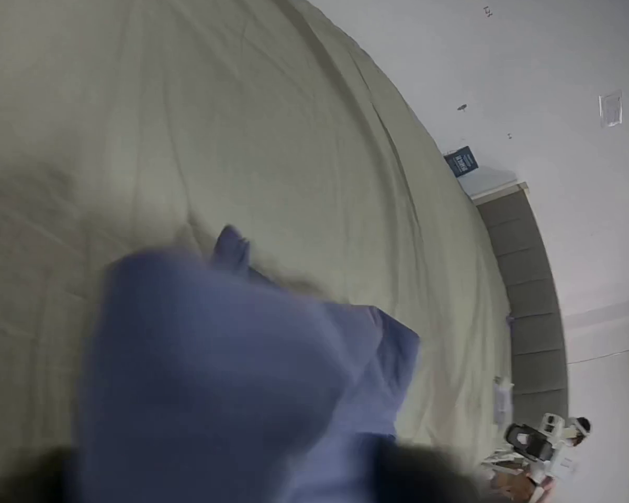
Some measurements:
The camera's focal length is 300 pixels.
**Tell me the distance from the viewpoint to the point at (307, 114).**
31.9 centimetres

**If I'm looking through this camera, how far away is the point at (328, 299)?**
22.5 centimetres

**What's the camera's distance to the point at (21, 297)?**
7.8 centimetres

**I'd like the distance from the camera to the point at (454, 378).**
41.3 centimetres

